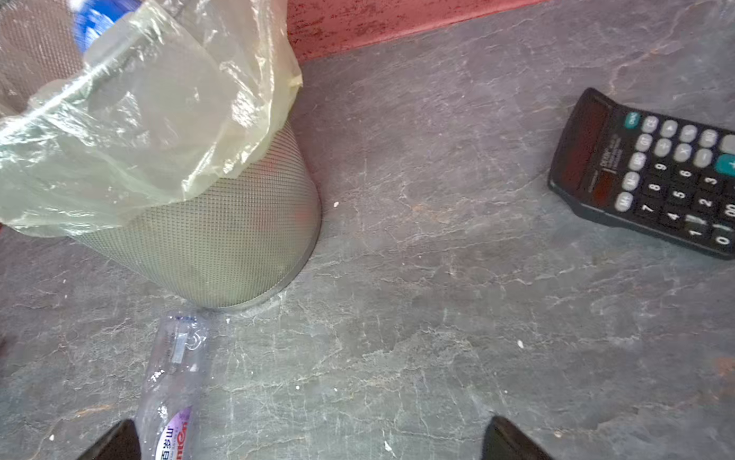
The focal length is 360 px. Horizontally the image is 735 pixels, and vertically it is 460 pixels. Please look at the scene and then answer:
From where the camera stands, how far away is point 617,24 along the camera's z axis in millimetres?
488

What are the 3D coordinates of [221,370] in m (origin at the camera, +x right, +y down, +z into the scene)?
(-0.158, 0.141, 0.361)

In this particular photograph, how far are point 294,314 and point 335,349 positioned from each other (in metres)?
0.059

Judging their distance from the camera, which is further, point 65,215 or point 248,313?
point 248,313

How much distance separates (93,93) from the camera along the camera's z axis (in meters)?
0.149

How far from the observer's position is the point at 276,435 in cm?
32.2

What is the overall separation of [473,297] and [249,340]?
23.2 cm

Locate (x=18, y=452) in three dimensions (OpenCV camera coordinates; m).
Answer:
(-0.409, 0.244, 0.349)

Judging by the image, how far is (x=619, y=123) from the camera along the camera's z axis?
0.388 metres

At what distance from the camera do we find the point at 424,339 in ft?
1.131

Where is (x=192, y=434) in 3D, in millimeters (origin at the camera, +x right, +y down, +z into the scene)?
(-178, 194, 333)

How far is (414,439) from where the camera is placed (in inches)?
12.04

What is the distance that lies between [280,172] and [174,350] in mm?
227

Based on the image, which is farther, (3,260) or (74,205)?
(3,260)

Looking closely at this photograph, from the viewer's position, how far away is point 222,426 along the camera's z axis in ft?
1.092

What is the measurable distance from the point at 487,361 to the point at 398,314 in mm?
83

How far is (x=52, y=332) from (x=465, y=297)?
534 millimetres

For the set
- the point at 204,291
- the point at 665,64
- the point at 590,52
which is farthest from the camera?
the point at 590,52

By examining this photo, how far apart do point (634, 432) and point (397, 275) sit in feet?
0.670

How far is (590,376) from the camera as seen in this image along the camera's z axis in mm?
311

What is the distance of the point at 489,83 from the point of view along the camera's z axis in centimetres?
48.5

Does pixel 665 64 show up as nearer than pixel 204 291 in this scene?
No

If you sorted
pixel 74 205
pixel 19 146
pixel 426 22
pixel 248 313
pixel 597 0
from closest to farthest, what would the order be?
1. pixel 19 146
2. pixel 74 205
3. pixel 248 313
4. pixel 597 0
5. pixel 426 22
